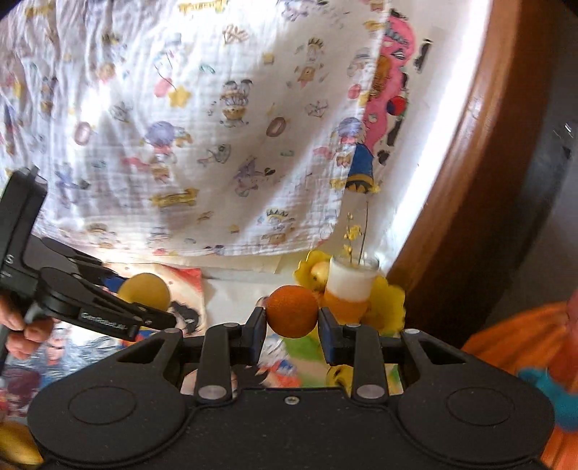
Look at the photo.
The depth gap between the small round orange seen at (292, 311) and the farther jar seen at (352, 286) is 29.4 cm.
The real-world distance between the bowl seen at (388, 300) and the jar seen at (352, 286) is approximately 10.6 cm.
Seen from the camera, of the spot at pixel (266, 107) and the bowl seen at (388, 300) the further one is the bowl seen at (388, 300).
Between the spot at pixel (295, 343) and the cloth seen at (181, 127), the one lying at greater depth is the spot at pixel (295, 343).
Comparing the spot at pixel (218, 97) with the spot at pixel (436, 249), the nearer to the camera is the spot at pixel (218, 97).
